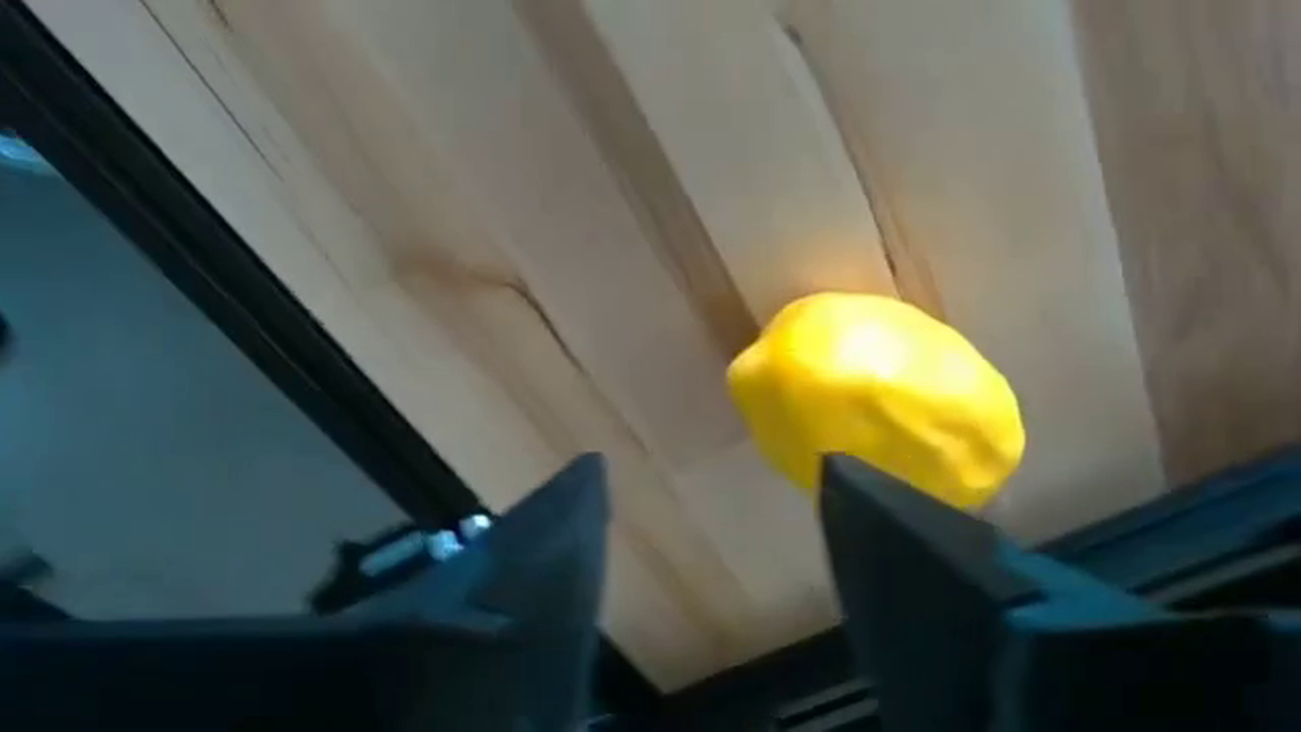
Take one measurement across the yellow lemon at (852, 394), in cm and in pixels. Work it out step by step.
Real span ≈ 6.9 cm
Edge pixels: (727, 382), (1020, 412)
Apparent span = √((1020 - 727)² + (412 - 382)²) = 295 px
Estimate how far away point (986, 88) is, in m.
0.146
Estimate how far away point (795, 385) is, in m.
0.141
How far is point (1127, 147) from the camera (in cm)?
15.5
